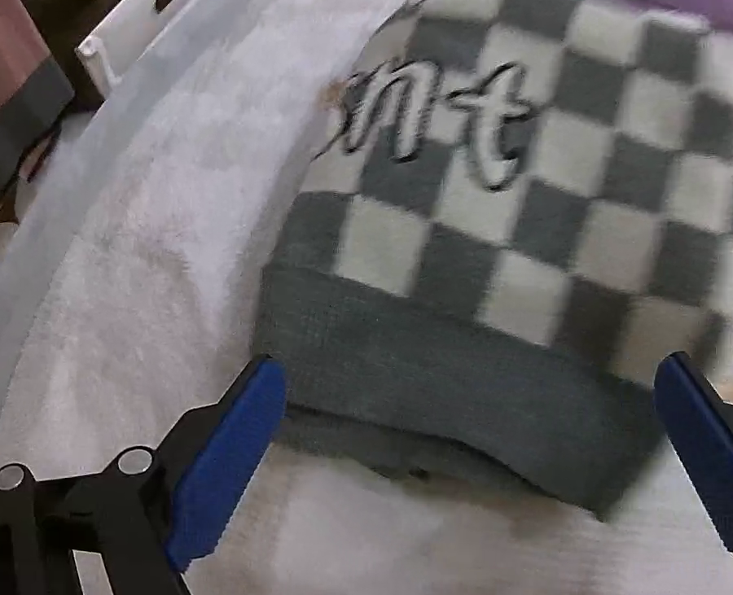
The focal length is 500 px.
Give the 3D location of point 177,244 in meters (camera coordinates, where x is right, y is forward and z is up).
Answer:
(-0.141, 0.352, 0.034)

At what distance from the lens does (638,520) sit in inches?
9.84

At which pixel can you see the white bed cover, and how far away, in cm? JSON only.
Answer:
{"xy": [160, 203], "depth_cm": 37.1}

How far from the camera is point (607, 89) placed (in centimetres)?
25.4

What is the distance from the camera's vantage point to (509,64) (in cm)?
26.8

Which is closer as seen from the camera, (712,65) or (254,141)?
(712,65)

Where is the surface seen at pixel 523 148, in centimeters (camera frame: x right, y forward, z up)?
(8.7, 26.3, 8.3)

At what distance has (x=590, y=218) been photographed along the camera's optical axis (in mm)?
251

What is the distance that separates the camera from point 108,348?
332 millimetres

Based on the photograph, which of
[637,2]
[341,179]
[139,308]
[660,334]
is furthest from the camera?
[637,2]

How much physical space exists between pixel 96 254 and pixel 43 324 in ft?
0.25

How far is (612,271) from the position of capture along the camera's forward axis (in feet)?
0.79

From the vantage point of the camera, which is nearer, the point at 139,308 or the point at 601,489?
the point at 601,489

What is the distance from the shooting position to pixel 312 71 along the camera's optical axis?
1.358 feet

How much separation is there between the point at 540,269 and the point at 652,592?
21.5cm

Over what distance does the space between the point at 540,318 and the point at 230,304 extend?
0.648ft

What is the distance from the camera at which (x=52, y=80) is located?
0.88 meters

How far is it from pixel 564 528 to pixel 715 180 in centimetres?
22.3
